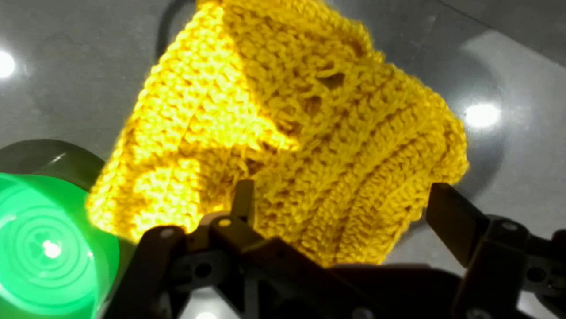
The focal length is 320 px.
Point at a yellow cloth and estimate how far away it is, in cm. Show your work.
Pixel: (288, 128)
Opposite edges: (133, 109), (466, 151)
Size in the image = sqrt((466 - 133)**2 + (151 - 109)**2) = 336 px
Actual size ~ 18.1 cm
Depth = focal length * actual size / size in the image = 320 * 18.1 / 336 = 17.2 cm
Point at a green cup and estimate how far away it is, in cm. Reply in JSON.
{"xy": [41, 274], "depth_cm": 21.3}
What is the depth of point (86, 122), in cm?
20.9
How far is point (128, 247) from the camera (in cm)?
21.3
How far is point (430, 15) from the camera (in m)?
0.198
